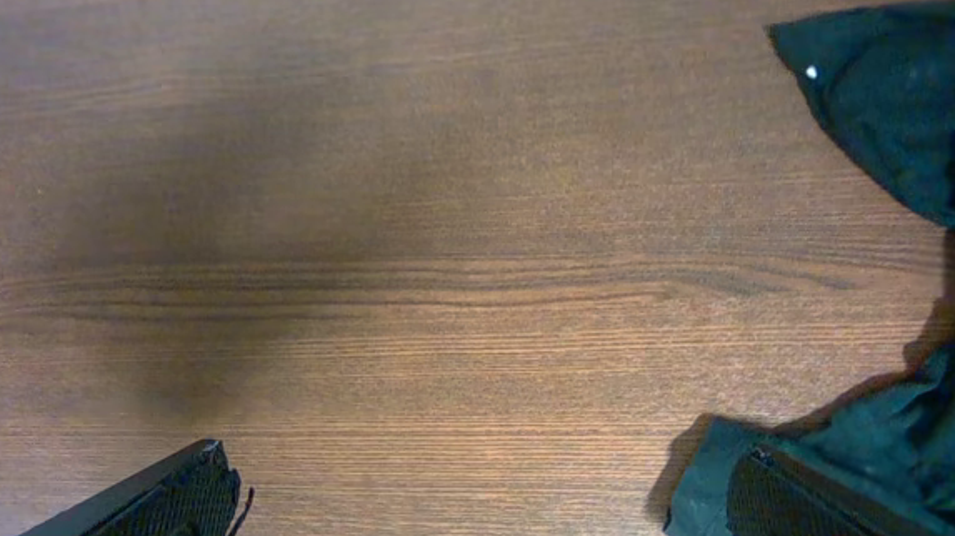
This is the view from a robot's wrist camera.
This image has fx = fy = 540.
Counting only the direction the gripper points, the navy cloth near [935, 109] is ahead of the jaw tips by twenty-five centimetres.
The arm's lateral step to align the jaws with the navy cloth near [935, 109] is twenty-six centimetres to the right.
